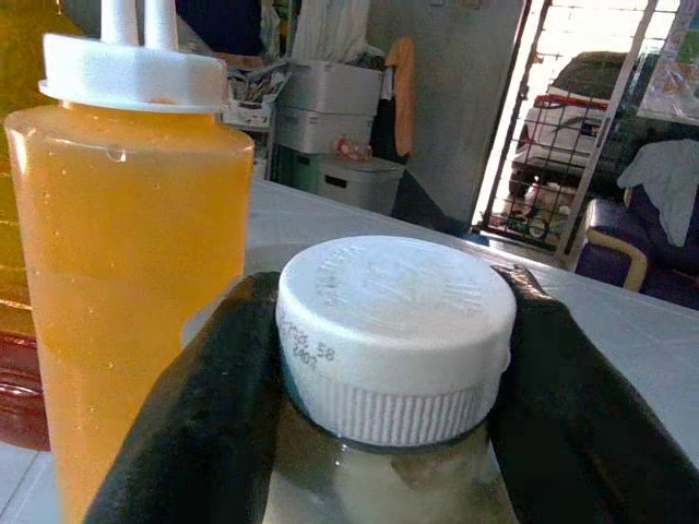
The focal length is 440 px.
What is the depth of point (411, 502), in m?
0.065
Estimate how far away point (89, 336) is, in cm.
11.0
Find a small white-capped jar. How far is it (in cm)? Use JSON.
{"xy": [394, 326], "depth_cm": 5.9}
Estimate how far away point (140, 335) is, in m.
0.111
